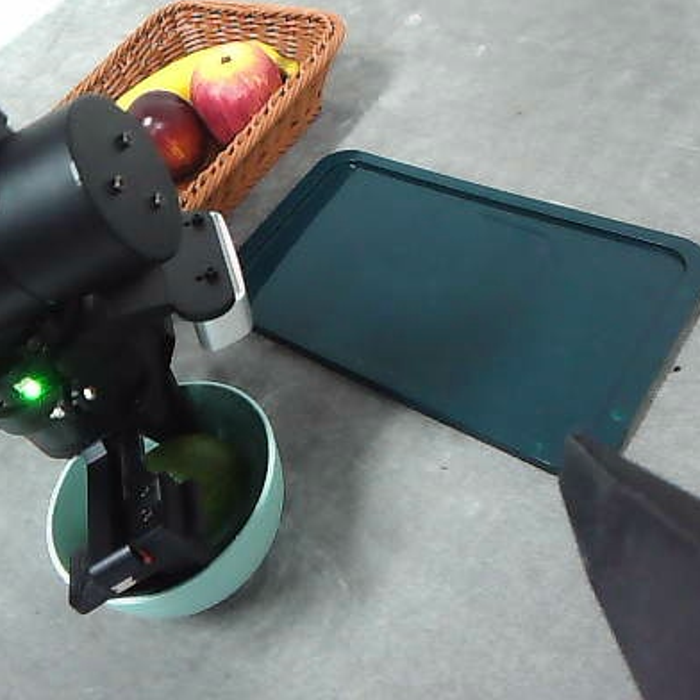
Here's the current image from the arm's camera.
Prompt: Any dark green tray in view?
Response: yes

